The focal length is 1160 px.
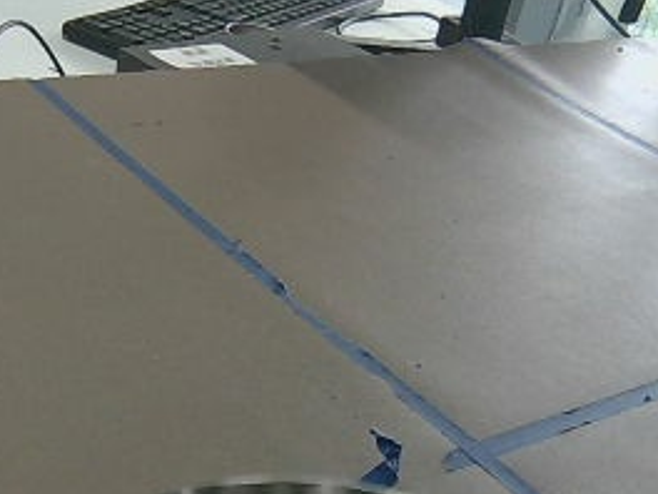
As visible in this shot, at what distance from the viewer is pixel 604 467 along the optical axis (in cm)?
49.3

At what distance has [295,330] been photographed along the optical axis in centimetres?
53.3

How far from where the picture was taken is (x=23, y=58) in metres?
1.045

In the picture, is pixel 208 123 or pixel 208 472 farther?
pixel 208 123

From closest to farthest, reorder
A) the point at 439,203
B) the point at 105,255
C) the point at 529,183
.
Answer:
the point at 105,255 → the point at 439,203 → the point at 529,183

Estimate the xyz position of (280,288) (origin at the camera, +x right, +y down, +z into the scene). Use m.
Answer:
(-0.024, 0.020, 0.567)

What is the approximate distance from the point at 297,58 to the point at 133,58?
0.148m

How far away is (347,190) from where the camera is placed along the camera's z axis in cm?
68.8

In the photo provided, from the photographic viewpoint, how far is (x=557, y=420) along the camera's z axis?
517 mm

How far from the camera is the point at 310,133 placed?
2.477 feet

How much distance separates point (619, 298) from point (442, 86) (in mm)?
302

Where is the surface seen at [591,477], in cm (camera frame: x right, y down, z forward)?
(10.7, 9.4, 48.4)

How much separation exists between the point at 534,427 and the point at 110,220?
0.762ft

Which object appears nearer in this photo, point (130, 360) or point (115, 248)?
point (130, 360)

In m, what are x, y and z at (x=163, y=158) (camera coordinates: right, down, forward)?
(-0.095, -0.051, 0.669)

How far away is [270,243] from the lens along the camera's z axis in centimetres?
60.4

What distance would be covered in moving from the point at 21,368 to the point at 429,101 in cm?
47.5

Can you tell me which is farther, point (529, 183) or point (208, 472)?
point (529, 183)

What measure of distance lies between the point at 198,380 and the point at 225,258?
11.3 cm

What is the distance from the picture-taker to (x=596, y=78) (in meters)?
1.000

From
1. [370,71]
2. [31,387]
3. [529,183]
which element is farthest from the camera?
[370,71]

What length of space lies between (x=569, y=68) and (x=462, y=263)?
0.420 meters

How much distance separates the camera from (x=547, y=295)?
625 mm
